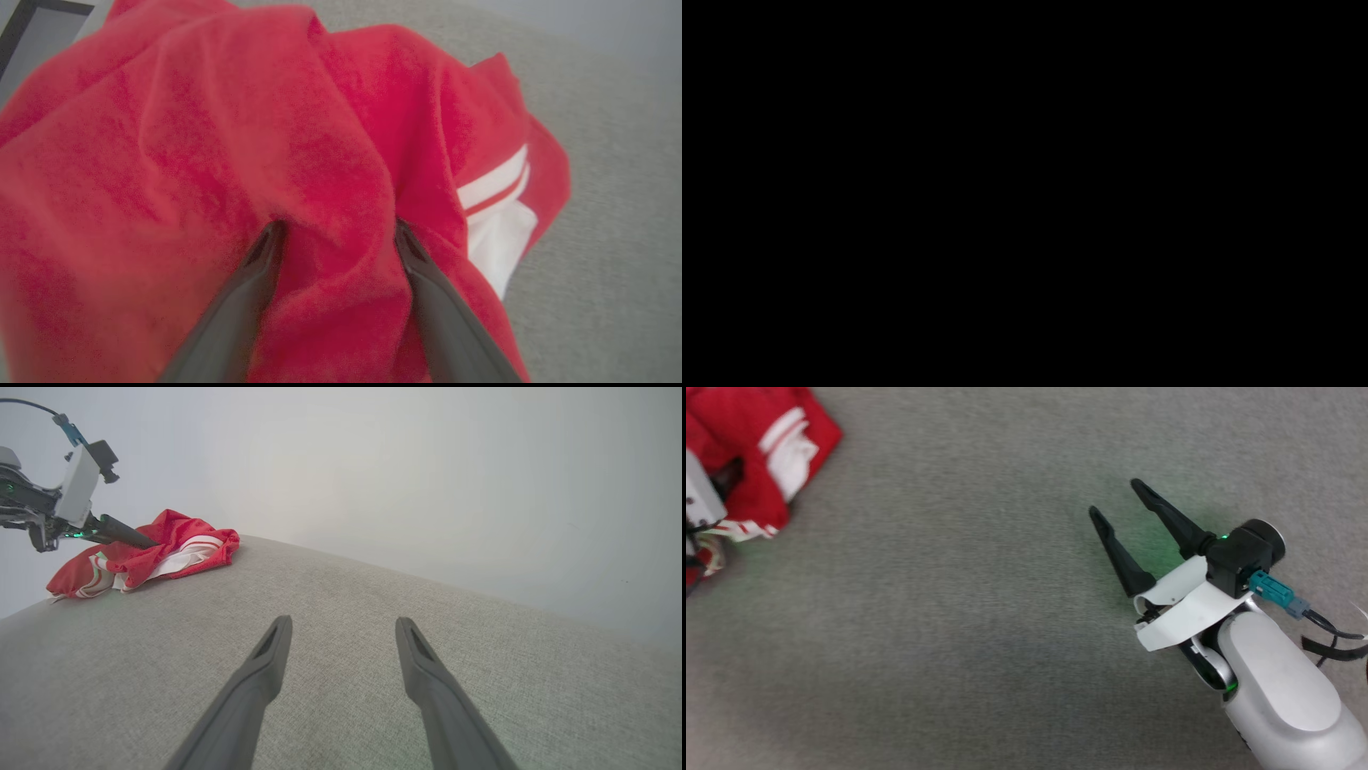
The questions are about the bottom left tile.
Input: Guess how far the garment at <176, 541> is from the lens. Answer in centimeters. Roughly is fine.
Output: around 36 cm
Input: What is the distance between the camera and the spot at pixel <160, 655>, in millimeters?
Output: around 218 mm
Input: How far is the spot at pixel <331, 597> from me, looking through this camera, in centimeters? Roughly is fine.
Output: around 27 cm
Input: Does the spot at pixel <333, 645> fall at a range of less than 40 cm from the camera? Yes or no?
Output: yes
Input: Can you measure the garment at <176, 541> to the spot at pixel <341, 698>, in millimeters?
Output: around 315 mm
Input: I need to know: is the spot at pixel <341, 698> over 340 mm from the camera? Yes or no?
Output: no
